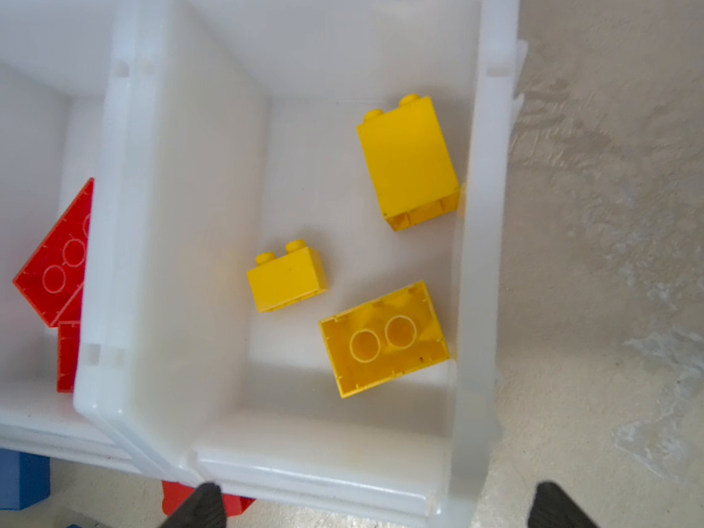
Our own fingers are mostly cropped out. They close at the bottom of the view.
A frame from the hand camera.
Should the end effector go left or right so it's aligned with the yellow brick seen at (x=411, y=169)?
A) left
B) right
B
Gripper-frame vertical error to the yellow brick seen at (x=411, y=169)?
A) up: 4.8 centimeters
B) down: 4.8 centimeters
A
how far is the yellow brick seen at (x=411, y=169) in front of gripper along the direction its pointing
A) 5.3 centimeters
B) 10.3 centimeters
B
